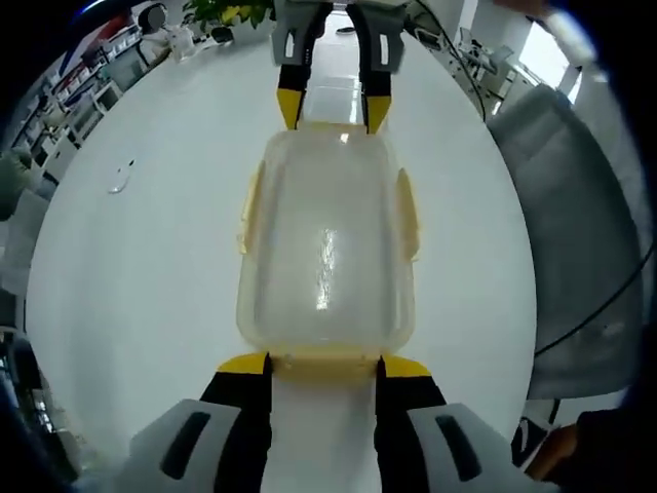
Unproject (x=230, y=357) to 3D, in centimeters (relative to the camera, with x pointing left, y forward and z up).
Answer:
(7.7, 15.0, -8.4)

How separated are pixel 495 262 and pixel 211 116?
16.62 inches

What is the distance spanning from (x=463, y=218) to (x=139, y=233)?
367mm

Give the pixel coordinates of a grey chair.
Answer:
[575, 235]

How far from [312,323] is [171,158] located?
11.18 inches

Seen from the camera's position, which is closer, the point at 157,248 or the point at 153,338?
the point at 153,338

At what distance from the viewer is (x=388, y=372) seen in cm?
8.5

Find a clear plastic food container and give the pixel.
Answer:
[326,247]

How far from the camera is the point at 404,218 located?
0.16 metres

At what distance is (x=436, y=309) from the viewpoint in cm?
16.4

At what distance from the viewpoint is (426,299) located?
167 mm

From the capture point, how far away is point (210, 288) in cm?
16.9

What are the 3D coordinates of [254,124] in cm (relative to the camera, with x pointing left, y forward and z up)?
(9.2, 23.6, 16.9)

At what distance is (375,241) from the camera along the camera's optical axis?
0.15 meters

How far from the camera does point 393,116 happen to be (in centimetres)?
24.5

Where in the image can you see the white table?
(133,277)

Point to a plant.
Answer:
[220,12]

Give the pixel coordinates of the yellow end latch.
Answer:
[326, 363]

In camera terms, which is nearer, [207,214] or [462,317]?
[462,317]

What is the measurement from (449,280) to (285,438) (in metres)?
0.20

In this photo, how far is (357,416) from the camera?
0.14 metres

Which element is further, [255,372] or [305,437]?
[305,437]
